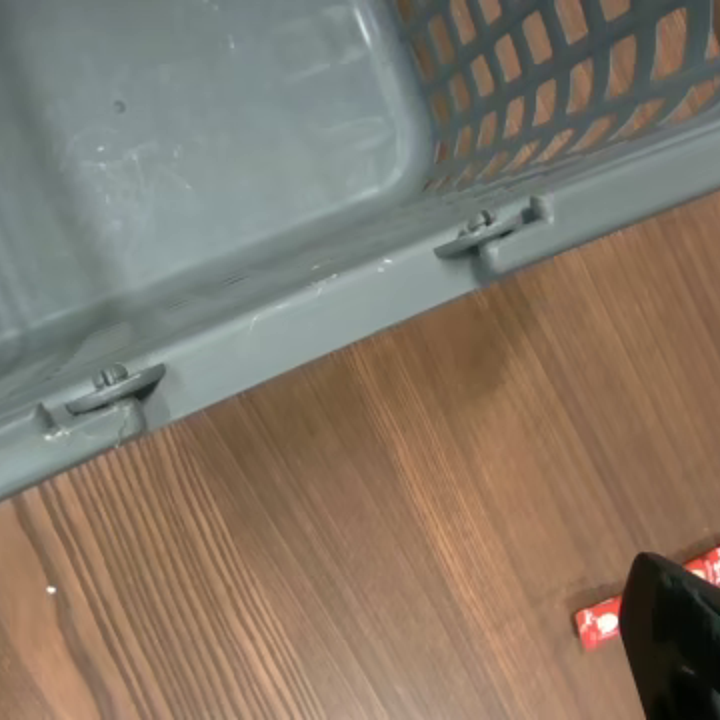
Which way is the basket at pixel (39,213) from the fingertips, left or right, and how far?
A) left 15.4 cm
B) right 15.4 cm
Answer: A
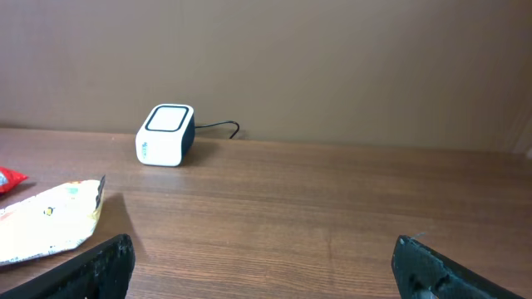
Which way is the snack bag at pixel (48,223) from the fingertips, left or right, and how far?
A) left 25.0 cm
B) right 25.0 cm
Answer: A
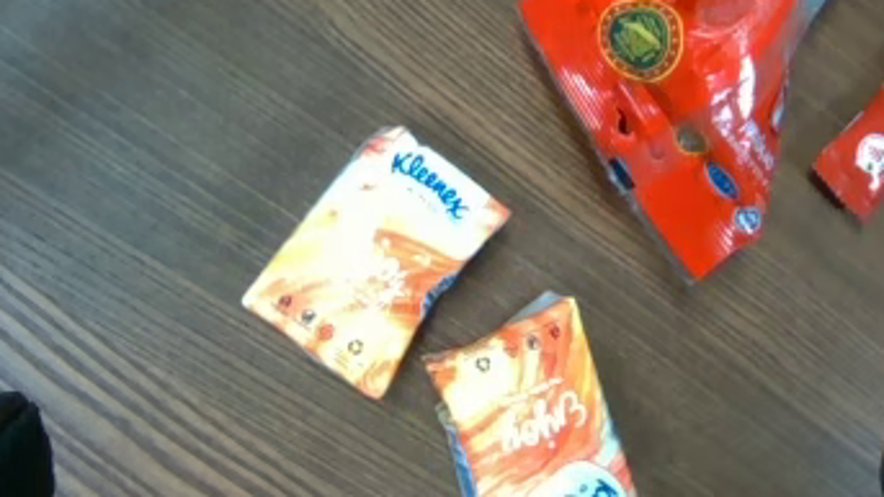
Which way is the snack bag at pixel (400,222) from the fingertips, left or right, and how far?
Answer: left 2.0 cm
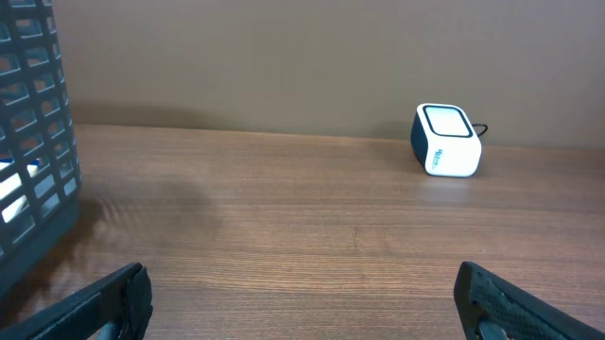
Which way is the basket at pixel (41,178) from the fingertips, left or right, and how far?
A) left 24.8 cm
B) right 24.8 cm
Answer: A
